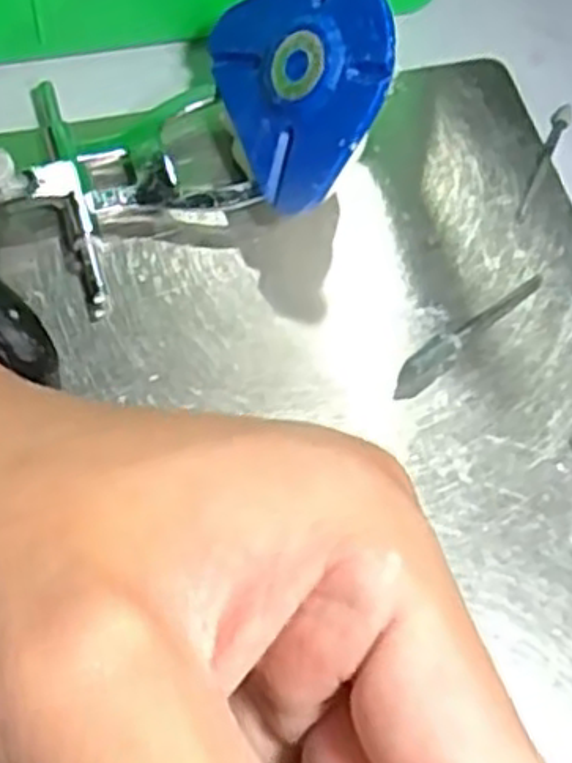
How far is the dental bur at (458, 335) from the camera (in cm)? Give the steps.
Edge pixels: (395, 400), (538, 273)
True span ~ 5.0 cm
Span in the image = sqrt((538 - 395)**2 + (400 - 273)**2) = 191 px
Focal length ~ 970 px
Distance = focal length * true span / span in the image = 970 * 5.0 / 191 = 25.4 cm
